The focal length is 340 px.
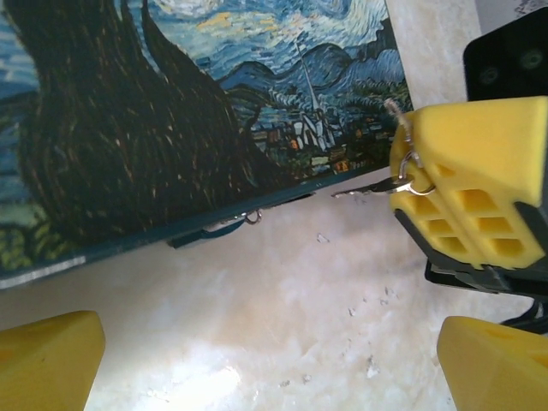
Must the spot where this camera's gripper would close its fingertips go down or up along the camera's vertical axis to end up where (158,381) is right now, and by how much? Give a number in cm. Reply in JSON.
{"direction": "down", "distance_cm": 3.6}

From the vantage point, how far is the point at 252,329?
0.552 feet

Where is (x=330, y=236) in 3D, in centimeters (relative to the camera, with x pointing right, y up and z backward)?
(4.0, -1.8, -21.8)

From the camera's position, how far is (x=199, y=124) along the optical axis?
0.083m

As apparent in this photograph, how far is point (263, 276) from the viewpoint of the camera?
0.178 metres

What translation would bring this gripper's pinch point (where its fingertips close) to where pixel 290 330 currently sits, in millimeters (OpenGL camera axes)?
(11, -33, -91)

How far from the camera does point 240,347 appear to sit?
0.162m

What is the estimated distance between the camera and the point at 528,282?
0.418 ft

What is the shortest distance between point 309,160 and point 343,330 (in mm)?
143

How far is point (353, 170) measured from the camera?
0.124 m

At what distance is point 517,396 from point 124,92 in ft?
0.339

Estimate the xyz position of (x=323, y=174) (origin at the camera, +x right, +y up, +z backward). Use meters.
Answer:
(0.018, 0.011, -0.114)

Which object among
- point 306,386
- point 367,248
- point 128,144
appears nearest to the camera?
point 128,144

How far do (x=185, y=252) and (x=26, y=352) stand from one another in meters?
0.085

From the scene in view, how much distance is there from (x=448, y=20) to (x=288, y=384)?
0.488 m

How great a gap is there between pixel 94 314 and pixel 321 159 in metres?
0.083

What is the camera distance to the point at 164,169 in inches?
2.96

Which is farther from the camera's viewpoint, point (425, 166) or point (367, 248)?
point (367, 248)

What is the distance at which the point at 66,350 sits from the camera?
7.9 centimetres

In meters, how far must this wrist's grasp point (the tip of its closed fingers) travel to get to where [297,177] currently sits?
0.046

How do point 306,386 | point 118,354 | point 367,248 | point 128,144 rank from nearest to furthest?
point 128,144
point 118,354
point 306,386
point 367,248

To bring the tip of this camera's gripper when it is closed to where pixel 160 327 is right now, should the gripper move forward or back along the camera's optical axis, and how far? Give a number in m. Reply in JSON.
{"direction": "forward", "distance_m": 0.046}

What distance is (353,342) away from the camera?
216mm

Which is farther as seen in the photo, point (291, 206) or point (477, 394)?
point (291, 206)

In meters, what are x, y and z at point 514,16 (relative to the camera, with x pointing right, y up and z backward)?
(0.423, 0.329, -0.573)

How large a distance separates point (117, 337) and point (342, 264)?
0.466ft

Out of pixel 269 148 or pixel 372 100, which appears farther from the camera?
pixel 372 100
